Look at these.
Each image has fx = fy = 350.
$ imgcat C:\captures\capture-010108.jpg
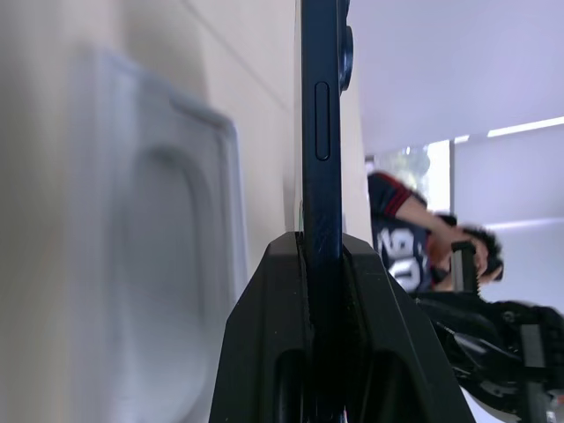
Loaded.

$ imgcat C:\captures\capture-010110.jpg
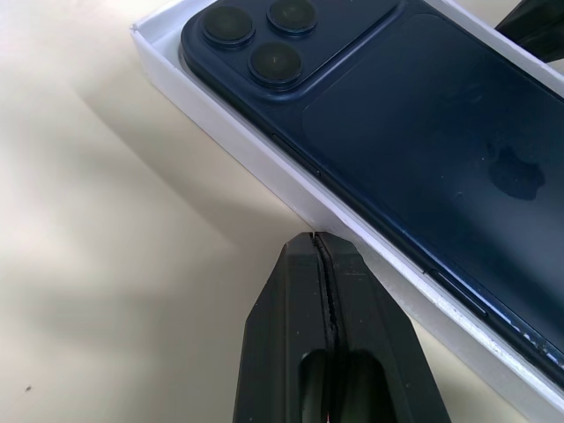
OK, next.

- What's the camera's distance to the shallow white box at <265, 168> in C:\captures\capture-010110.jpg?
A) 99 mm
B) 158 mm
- A)
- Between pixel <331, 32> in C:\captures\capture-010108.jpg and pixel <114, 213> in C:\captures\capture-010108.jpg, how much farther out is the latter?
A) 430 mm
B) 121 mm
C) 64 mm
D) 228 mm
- C)
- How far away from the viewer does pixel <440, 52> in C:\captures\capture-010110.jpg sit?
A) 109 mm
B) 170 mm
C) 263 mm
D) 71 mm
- A)
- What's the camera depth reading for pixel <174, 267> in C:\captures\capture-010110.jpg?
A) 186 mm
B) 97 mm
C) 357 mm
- B)
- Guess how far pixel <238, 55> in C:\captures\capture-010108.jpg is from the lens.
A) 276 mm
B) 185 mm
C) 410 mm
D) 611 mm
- A)
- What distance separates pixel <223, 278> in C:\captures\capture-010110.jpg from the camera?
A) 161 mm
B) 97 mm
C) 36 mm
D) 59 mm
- B)
